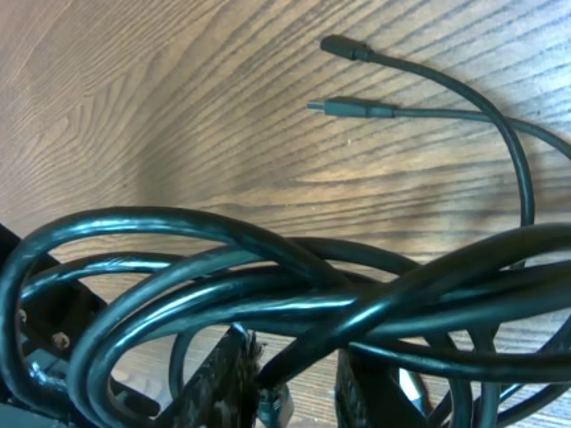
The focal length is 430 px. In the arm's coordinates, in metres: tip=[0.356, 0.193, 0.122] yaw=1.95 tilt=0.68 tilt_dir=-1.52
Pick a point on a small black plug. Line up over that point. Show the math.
Small black plug: at (336, 44)
Spot straight below the gripper: (478, 219)
Offset right in the picture ≈ -0.081 m
Offset up in the picture ≈ 0.082 m
Picture right, in the arm's axes = (cos(yaw), sin(yaw)) = (cos(1.95), sin(1.95)) = (-0.370, 0.929)
Picture up, in the arm's axes = (-sin(yaw), cos(yaw)) = (-0.929, -0.370)
Move = offset right × picture right + offset up × picture up = -0.081 × (-0.370, 0.929) + 0.082 × (-0.929, -0.370) = (-0.046, -0.106) m
Target = tip + move = (0.356, 0.193) + (-0.046, -0.106) = (0.310, 0.087) m
Distance to move = √((-0.046)² + (-0.106)²) = 0.116 m
Lined up before the move (within 0.02 m)? 0.116 ≥ 0.02, so no
